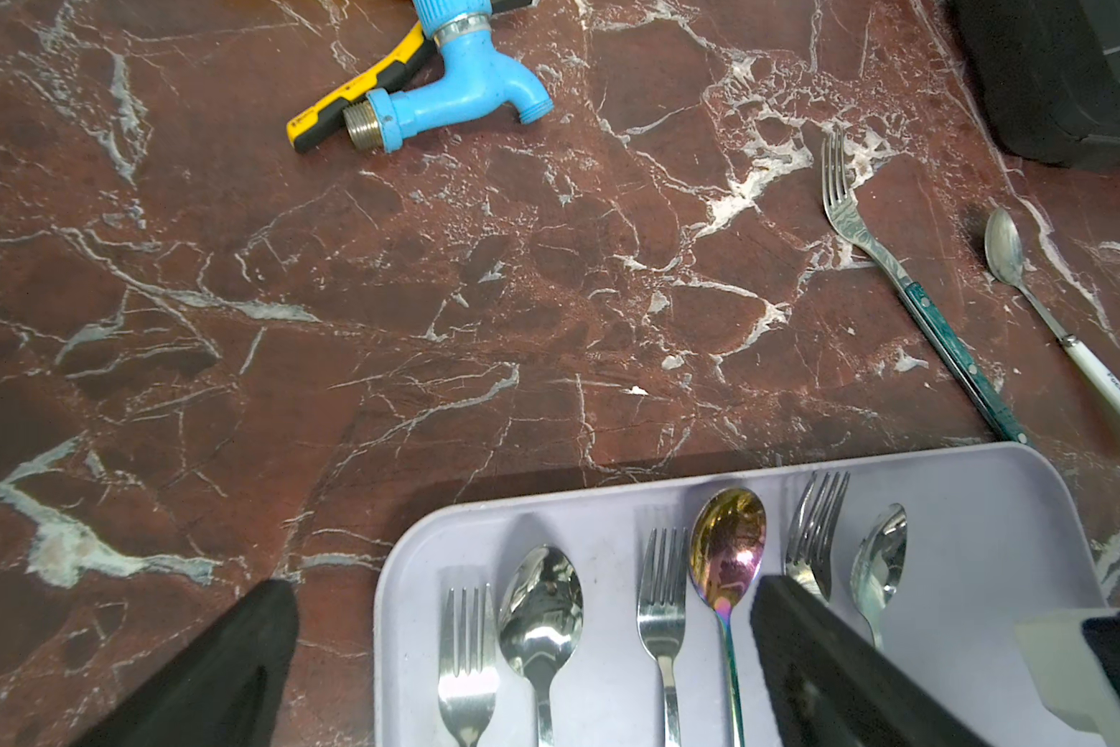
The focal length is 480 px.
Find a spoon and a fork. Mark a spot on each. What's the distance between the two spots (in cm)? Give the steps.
Spoon: pixel (1001, 233), depth ≈ 31.9 cm
Fork: pixel (469, 679), depth ≈ 19.9 cm
Gap across the image ≈ 39.0 cm
Depth gap = 31.9 - 19.9 = 12.0 cm
Distance = sqrt(gap across the image^2 + depth gap^2) = sqrt(39.0^2 + 12.0^2) = 40.8 cm
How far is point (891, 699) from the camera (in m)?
0.06
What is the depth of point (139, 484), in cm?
19.7
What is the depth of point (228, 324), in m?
0.22
